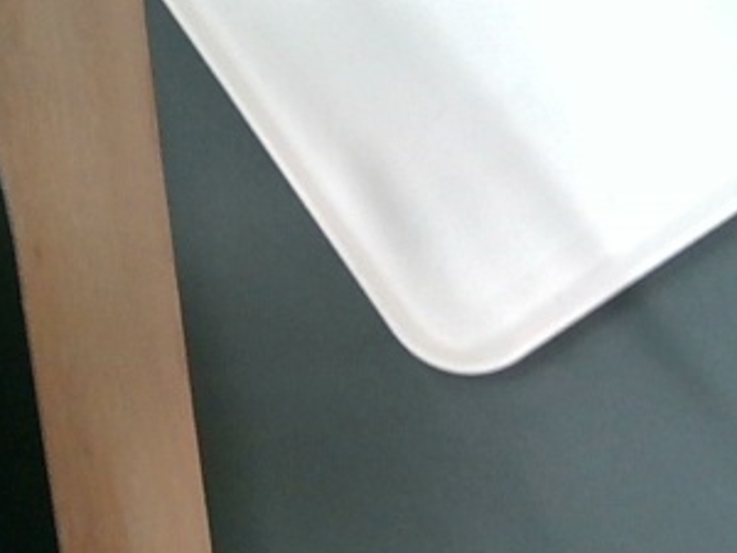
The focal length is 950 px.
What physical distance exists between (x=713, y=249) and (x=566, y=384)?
7.3 centimetres

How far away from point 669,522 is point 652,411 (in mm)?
43

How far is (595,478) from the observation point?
1.169ft

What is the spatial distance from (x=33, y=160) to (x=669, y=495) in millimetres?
262

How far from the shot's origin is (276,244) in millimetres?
390

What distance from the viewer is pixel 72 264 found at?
7.49 inches

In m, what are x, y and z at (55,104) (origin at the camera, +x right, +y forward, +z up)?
(-0.063, 0.192, 0.034)

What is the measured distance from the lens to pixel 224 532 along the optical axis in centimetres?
41.5

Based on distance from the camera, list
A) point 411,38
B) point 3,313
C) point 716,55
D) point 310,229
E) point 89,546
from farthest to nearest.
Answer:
1. point 310,229
2. point 411,38
3. point 716,55
4. point 89,546
5. point 3,313

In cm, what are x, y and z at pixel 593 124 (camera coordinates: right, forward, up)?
(8.1, 34.2, 5.5)

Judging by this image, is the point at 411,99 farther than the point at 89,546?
Yes

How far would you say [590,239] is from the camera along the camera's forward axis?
1.137ft

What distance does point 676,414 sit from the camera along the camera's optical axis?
1.128 ft

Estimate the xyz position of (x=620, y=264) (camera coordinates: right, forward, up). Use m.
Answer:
(0.092, 0.344, 0.004)

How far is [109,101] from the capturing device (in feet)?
0.69

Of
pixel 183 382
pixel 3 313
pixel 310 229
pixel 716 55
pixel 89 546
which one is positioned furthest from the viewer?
pixel 310 229

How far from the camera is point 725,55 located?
1.066 feet

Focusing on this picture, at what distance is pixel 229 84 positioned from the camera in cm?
38.3

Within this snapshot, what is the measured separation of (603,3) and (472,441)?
0.17 m

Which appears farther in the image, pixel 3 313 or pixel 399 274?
pixel 399 274

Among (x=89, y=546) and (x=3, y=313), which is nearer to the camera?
(x=3, y=313)

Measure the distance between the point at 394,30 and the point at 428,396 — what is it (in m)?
0.14
